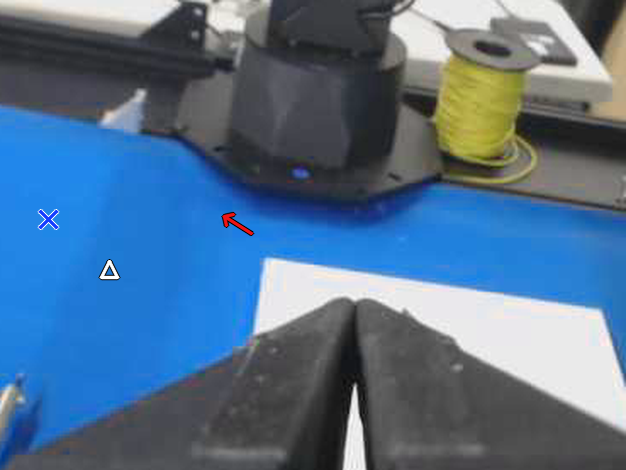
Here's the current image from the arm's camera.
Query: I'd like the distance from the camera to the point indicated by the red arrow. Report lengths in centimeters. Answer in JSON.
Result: {"answer_cm": 61.6}
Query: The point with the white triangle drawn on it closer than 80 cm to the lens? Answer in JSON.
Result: {"answer": true}
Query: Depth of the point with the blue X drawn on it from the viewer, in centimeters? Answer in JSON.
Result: {"answer_cm": 59.3}
